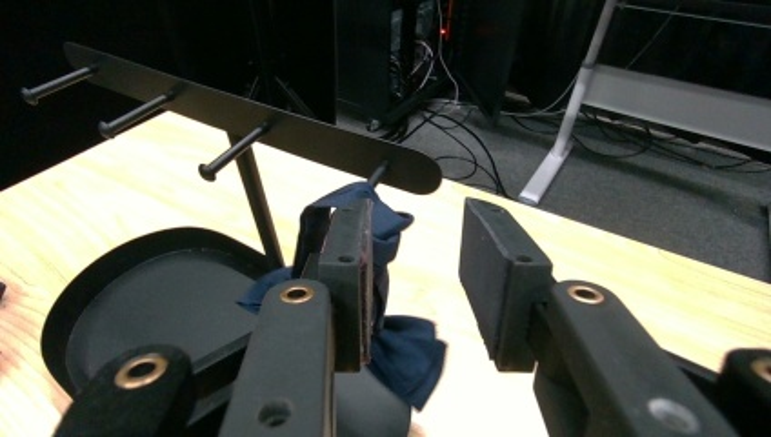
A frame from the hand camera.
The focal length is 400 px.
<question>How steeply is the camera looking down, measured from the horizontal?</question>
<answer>42 degrees</answer>
